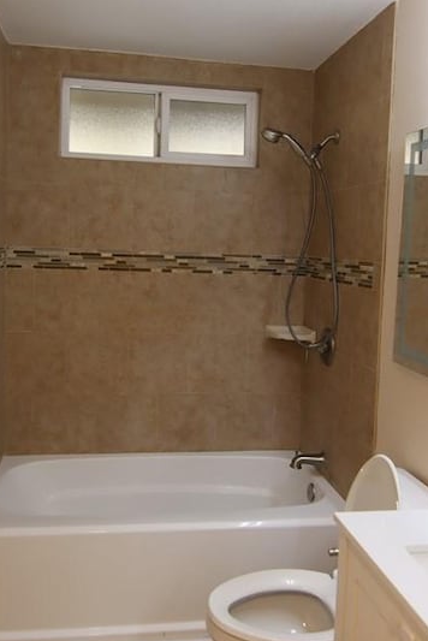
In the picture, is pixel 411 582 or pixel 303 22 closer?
pixel 411 582

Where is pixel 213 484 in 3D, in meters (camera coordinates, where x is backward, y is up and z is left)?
(-3.13, -0.85, 0.01)

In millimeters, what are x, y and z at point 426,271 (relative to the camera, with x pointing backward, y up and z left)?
(-1960, 166, -694)

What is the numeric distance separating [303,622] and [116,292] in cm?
169

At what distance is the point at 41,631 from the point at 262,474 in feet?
4.34

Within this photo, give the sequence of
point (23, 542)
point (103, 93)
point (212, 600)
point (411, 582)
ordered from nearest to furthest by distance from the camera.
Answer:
point (411, 582) → point (212, 600) → point (23, 542) → point (103, 93)

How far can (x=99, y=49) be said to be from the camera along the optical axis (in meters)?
2.74

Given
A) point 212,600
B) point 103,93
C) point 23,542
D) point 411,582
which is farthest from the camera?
point 103,93

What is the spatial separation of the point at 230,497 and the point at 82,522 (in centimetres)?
104

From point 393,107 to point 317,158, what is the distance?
78 centimetres

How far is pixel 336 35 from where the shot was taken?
2.51 meters

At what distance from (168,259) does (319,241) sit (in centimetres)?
76

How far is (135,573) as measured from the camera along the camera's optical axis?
2.29m

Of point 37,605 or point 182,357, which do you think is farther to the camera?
point 182,357

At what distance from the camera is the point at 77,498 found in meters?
2.98

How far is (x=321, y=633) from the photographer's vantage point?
5.68ft

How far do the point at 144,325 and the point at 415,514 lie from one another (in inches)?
70.5

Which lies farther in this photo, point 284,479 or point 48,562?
point 284,479

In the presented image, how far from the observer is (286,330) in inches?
119

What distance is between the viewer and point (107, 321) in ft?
9.72

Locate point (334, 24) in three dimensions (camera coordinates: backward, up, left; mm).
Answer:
(-2390, 1228, -498)

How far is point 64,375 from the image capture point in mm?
2950

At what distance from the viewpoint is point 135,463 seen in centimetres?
305
